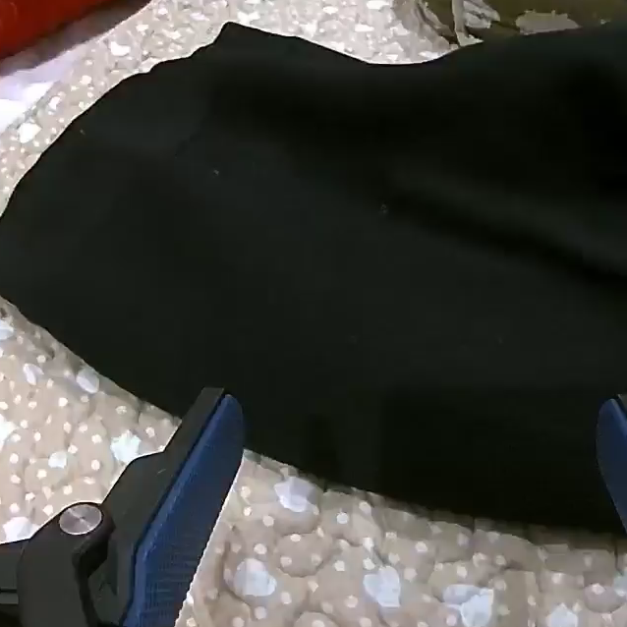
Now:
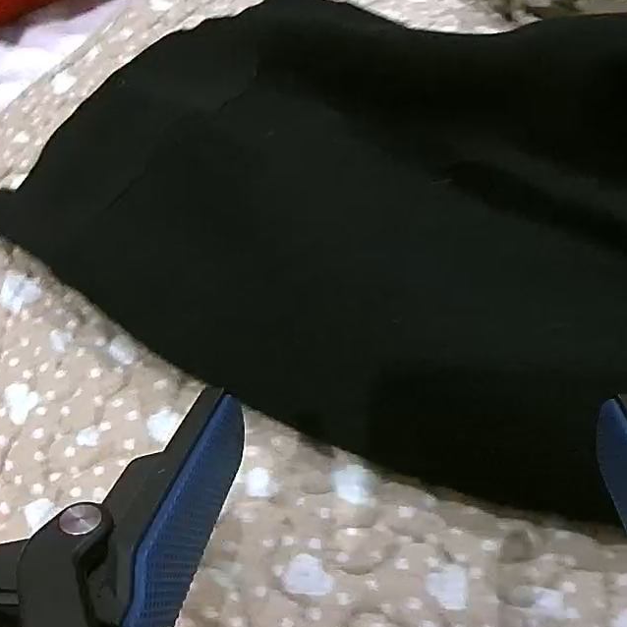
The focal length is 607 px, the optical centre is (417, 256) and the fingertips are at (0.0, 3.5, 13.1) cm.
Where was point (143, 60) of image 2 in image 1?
[102, 106]
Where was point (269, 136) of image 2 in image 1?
[217, 174]
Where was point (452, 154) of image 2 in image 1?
[397, 182]
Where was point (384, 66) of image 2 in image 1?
[328, 99]
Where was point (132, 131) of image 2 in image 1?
[94, 175]
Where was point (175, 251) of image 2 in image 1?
[131, 287]
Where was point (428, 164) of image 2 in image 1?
[376, 193]
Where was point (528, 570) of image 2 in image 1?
[460, 570]
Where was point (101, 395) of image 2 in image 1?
[69, 422]
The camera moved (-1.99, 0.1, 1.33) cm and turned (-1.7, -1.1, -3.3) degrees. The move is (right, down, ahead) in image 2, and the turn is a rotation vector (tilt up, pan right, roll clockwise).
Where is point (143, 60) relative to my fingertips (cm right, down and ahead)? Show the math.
In image 1: (102, 106)
Lens distortion: too large to triangulate
Estimated depth: about 27.3 cm
Right of the camera: about -13.8 cm
Down from the camera: about -9.9 cm
From the fingertips = (right, down, depth) - fingertips = (-13.8, -9.9, 27.3) - (0.0, 3.5, 13.1) = (-13.8, -13.4, 14.2) cm
Between the fingers? no
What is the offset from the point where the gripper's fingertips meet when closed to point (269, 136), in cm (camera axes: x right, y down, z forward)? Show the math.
In image 1: (217, 174)
Lens distortion: too large to triangulate
Estimated depth: about 23.3 cm
Right of the camera: about -5.9 cm
Down from the camera: about -4.8 cm
From the fingertips = (right, down, depth) - fingertips = (-5.9, -4.8, 23.3) - (0.0, 3.5, 13.1) = (-5.9, -8.3, 10.2) cm
Between the fingers? no
